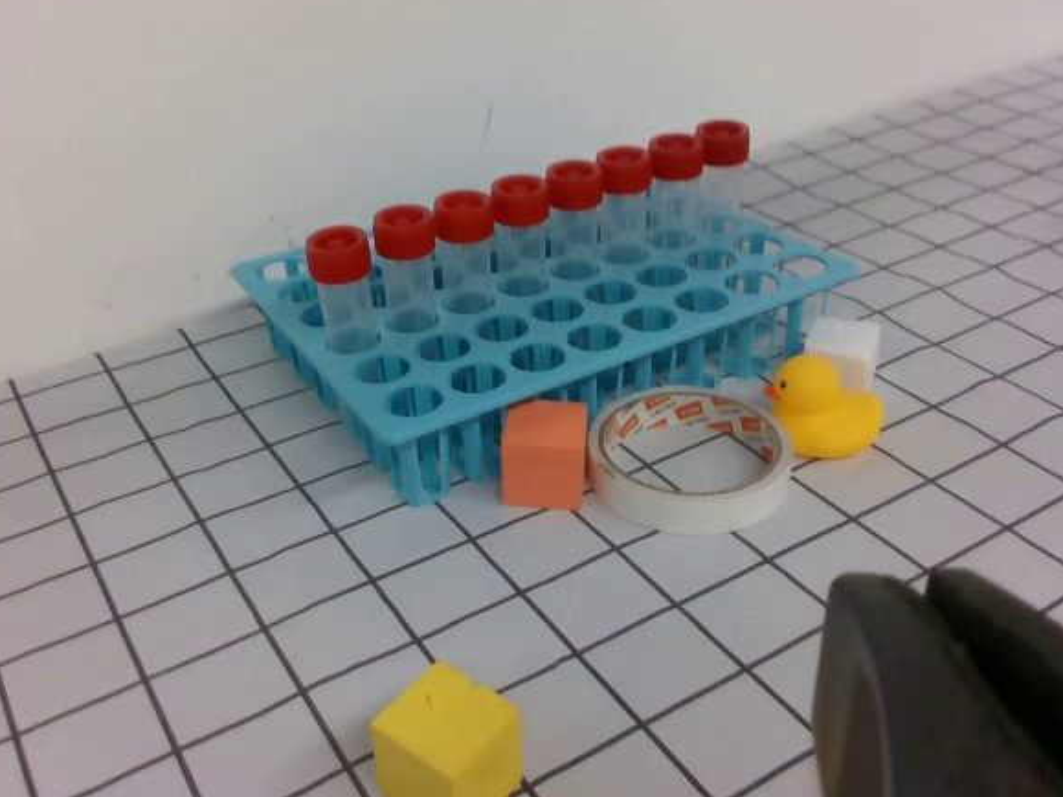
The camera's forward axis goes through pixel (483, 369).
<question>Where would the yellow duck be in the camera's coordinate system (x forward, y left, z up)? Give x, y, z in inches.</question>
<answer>(20.6, -6.4, -1.0)</answer>
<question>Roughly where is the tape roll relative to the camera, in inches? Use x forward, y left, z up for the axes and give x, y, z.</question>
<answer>(19.2, -2.8, -2.3)</answer>
